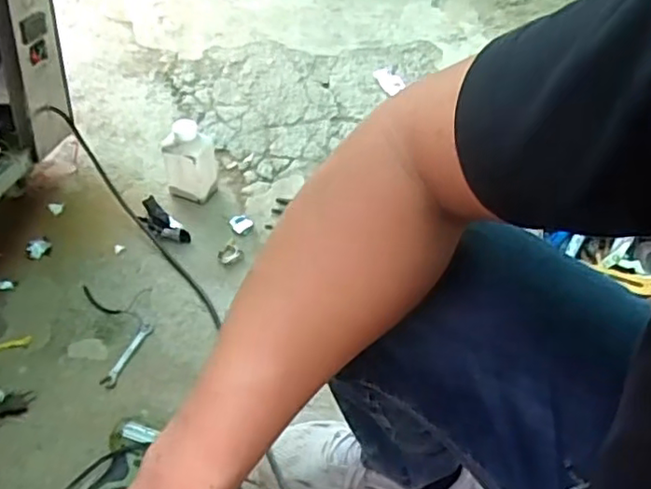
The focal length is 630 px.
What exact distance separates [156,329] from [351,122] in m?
0.59

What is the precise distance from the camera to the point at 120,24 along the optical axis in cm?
153.4

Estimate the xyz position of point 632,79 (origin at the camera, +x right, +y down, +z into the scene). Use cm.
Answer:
(11.3, -6.0, 23.0)

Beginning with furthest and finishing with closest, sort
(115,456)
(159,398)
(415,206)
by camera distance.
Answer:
1. (159,398)
2. (115,456)
3. (415,206)

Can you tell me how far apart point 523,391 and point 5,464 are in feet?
2.26

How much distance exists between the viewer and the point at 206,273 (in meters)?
1.03

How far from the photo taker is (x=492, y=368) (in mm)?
421

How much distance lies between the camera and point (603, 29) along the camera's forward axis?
241 millimetres

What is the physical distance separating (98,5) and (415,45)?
0.80 metres

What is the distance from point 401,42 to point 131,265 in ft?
2.75

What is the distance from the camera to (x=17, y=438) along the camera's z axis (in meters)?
0.83

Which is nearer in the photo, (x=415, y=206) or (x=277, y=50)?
(x=415, y=206)

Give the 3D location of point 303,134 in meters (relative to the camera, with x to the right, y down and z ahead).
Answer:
(-0.044, -0.222, 1.267)

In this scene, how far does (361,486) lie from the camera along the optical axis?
73.4 centimetres

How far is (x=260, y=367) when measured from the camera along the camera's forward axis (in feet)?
1.12

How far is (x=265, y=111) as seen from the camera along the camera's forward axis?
4.273ft

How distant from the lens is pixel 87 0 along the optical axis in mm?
1603

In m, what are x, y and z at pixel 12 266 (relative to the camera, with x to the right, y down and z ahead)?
(-0.512, 0.036, 1.024)

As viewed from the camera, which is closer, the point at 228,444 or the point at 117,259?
the point at 228,444

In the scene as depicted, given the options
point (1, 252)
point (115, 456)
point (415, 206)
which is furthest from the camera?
point (1, 252)

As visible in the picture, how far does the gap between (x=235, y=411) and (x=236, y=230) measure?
777 mm

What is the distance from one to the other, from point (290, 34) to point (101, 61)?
1.467 ft

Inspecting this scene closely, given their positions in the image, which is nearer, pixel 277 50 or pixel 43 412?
pixel 43 412
